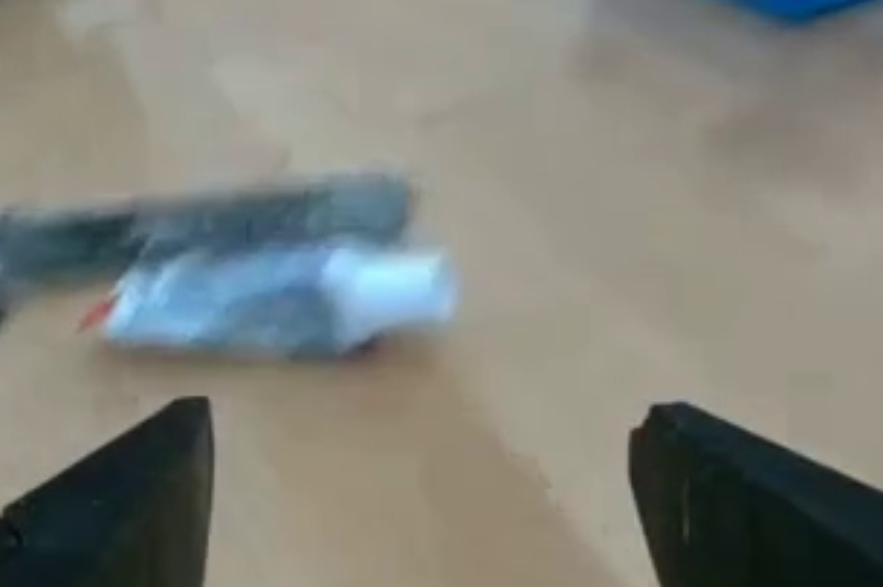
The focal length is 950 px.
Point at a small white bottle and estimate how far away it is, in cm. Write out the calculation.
Position in the image: (314, 299)
Edge pixels: (272, 250), (272, 354)
Apparent span = 354 − 250 = 104 px
True span ≈ 2.7 cm
Depth = focal length × true span ÷ apparent span = 950 × 2.7 ÷ 104 = 24.7 cm
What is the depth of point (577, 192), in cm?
27.0
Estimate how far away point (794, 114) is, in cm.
27.8
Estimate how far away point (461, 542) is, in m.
0.189
